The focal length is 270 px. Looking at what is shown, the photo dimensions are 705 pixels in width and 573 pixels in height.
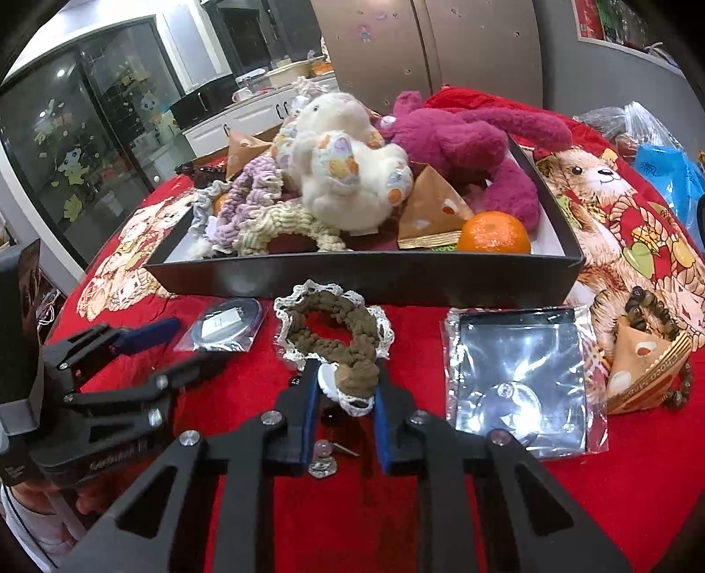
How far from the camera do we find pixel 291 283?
0.156 m

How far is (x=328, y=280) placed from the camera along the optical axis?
0.475ft

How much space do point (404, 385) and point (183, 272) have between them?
17.2 cm

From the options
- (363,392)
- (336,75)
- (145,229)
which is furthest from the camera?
(336,75)

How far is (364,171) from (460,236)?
6.2 cm

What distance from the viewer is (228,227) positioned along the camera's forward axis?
0.536 feet

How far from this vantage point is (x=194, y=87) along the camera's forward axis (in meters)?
1.376

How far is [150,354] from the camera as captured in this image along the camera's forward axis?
6.97 inches

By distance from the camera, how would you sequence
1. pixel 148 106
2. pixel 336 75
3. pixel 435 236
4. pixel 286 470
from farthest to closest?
pixel 148 106, pixel 336 75, pixel 435 236, pixel 286 470

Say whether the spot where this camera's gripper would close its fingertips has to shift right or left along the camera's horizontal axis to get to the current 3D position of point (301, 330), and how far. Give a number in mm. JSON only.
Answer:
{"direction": "left", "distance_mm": 23}

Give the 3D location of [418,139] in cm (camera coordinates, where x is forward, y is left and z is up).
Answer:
(16.0, -5.1, 10.7)

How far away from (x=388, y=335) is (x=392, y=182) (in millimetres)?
83

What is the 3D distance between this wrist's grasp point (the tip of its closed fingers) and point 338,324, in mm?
29

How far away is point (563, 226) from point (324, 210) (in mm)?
137

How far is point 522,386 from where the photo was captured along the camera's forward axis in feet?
0.303

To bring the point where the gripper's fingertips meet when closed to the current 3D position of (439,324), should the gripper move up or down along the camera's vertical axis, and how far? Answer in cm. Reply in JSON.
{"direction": "up", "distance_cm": 2.1}

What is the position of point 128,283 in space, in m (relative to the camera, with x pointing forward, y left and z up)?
(0.265, 0.277, 0.015)

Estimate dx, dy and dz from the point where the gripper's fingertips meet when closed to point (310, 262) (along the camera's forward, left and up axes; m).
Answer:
(0.007, 0.018, 0.053)

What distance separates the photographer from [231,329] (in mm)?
162

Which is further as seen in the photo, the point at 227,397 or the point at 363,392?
the point at 227,397

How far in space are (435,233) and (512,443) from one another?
5.09 inches

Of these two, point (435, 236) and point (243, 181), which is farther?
point (243, 181)

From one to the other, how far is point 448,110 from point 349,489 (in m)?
0.466

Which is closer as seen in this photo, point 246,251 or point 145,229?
point 246,251

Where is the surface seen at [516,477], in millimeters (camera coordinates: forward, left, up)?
(49, -46, -48)

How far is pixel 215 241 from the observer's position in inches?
6.78

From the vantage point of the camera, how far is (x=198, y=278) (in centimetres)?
18.1
